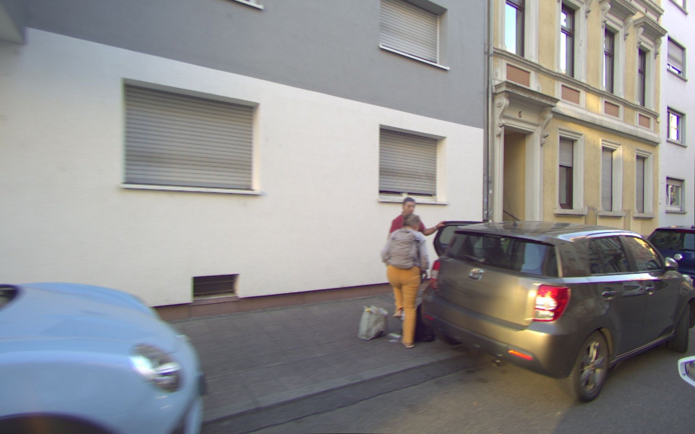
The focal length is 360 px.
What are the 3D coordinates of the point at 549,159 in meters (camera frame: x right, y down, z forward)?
(5.52, -1.61, 9.87)

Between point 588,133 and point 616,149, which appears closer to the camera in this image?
point 588,133

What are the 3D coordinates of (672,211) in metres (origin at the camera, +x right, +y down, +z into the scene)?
(13.26, -0.31, 14.68)

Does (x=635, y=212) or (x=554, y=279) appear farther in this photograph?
(x=635, y=212)

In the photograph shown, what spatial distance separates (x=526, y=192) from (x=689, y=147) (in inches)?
483

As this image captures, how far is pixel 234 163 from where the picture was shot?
553cm

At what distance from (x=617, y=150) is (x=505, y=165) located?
512 cm

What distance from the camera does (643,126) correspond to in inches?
514

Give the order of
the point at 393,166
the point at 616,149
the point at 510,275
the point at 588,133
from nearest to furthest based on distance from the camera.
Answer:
1. the point at 510,275
2. the point at 393,166
3. the point at 588,133
4. the point at 616,149

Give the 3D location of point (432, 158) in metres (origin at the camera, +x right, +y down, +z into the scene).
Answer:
(1.79, -1.27, 7.78)

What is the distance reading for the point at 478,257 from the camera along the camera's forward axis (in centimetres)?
360

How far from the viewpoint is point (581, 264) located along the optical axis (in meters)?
3.20

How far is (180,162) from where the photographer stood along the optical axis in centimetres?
508

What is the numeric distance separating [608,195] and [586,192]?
1853 millimetres

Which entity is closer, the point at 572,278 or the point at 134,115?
the point at 572,278

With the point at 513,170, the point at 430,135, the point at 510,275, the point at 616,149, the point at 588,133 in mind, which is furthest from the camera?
the point at 616,149

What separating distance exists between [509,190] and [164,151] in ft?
28.4

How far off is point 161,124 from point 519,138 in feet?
28.7

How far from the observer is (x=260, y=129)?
542 cm

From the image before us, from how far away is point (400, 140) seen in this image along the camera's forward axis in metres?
7.32

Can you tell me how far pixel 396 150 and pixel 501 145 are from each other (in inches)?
124

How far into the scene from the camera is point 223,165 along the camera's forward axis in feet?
17.8

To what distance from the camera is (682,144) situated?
594 inches
